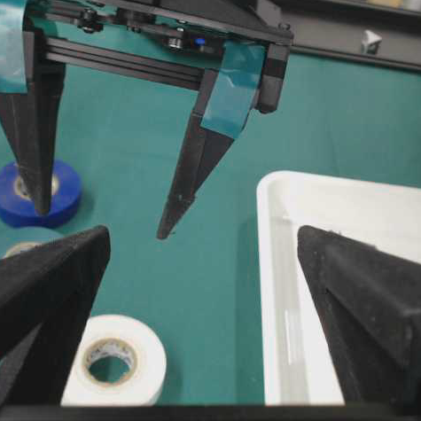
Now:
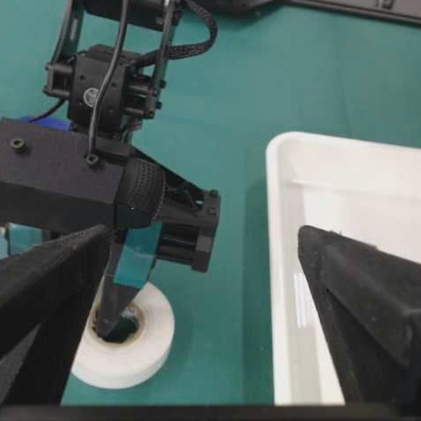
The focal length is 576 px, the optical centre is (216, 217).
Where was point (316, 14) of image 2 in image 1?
[305, 60]
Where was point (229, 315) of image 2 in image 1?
[222, 349]
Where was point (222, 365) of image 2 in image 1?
[215, 397]
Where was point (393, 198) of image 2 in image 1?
[380, 234]
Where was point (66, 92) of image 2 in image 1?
moved
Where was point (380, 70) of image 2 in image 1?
[366, 112]
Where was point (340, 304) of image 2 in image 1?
on the gripper
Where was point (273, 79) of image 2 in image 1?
[264, 121]
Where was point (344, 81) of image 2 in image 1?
[332, 123]
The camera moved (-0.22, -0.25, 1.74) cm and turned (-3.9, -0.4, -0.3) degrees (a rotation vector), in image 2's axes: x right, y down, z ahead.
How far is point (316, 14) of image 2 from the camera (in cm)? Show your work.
Same point in image 1: (305, 60)
Lens distortion: small
Corrected for the turn = (305, 60) rotated by (3.9, 0.4, 0.3) degrees = (312, 17)
Disparity in x = 312 - 316 = -4 px, too small to triangulate
Estimated depth ≈ 71.5 cm
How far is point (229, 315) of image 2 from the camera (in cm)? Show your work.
Same point in image 1: (222, 349)
Lens distortion: small
Corrected for the turn = (222, 349) rotated by (3.9, 0.4, 0.3) degrees = (225, 308)
Disparity in y = 308 - 315 = -7 px, too small to triangulate
Estimated depth ≈ 40.7 cm
